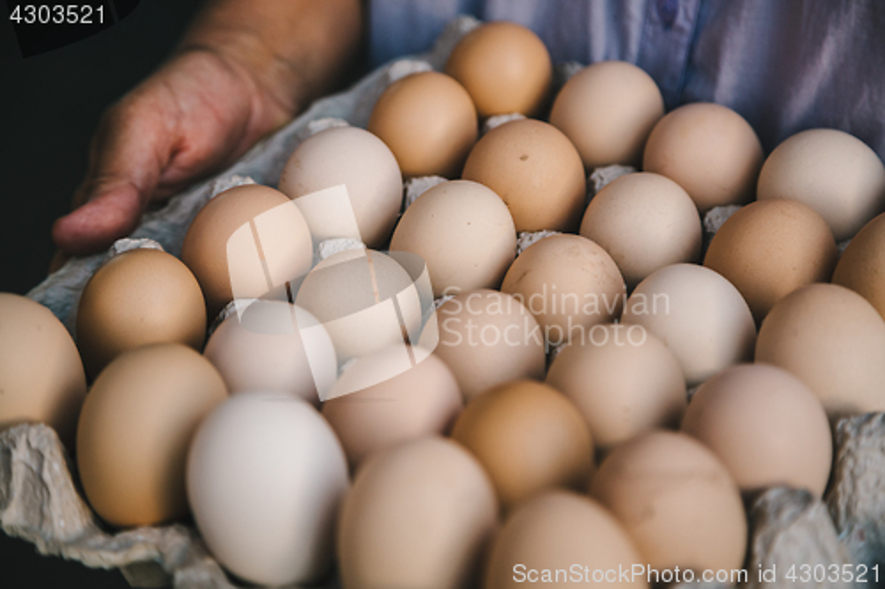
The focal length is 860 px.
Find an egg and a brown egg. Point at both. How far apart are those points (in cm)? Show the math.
Egg: at (268, 489), depth: about 22.4 cm
Brown egg: at (144, 432), depth: about 23.7 cm
Offset across the image: about 3.9 cm
Depth offset = 23.7 - 22.4 = 1.3 cm
Straight-line distance = sqrt(offset across the image^2 + depth offset^2) = sqrt(3.9^2 + 1.3^2) = 4.1 cm
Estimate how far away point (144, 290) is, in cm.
27.8
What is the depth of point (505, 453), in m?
0.231
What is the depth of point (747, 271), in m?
0.294
